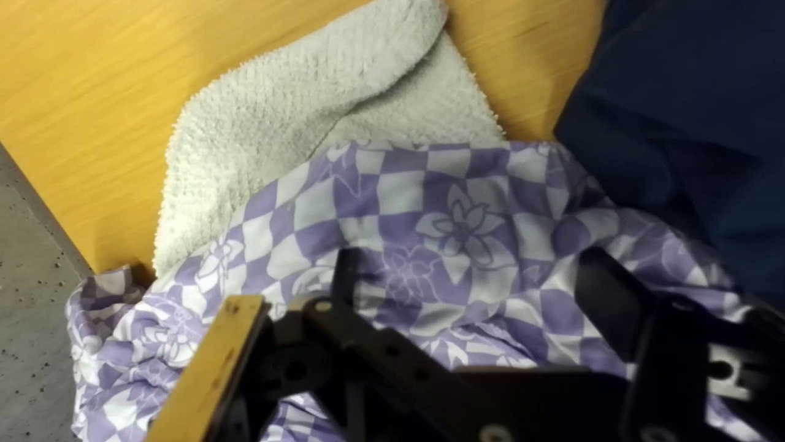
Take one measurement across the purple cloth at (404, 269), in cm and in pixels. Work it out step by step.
Real size ≈ 27.3 cm
Endpoints: (67, 315), (679, 233)
Size in pixels = √((679 − 67)² + (315 − 233)²) = 617 px
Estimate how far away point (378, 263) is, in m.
0.14
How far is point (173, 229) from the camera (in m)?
0.20
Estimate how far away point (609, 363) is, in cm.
14.9
